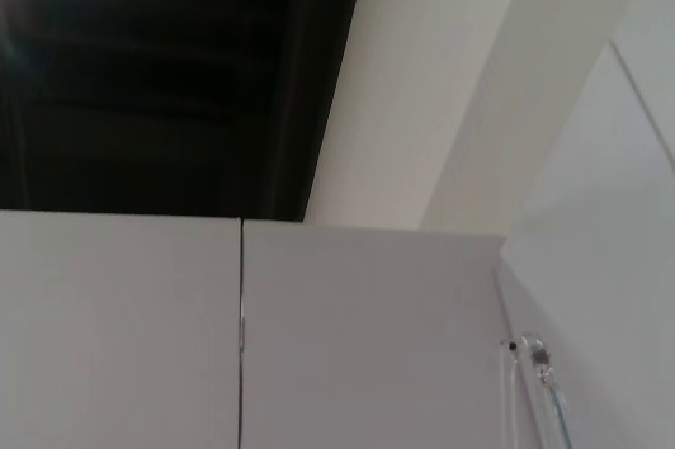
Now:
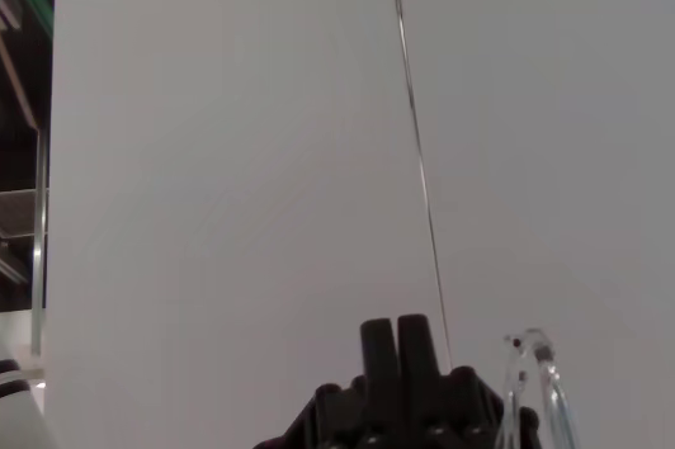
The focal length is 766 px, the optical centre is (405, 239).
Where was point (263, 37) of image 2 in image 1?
[101, 363]
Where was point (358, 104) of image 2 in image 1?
[185, 440]
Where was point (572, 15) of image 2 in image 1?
[402, 372]
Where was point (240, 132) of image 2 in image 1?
out of view
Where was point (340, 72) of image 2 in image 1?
[173, 405]
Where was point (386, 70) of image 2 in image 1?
[220, 407]
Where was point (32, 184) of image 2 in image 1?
out of view
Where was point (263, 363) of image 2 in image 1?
out of view
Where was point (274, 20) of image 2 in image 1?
[116, 348]
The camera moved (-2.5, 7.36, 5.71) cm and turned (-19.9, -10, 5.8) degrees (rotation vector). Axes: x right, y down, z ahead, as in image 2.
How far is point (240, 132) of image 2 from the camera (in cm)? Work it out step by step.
In image 1: out of view, so can't triangulate
Estimated depth ≈ 79.6 cm
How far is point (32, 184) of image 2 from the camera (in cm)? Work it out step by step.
In image 1: out of view, so can't triangulate
Estimated depth ≈ 276.0 cm
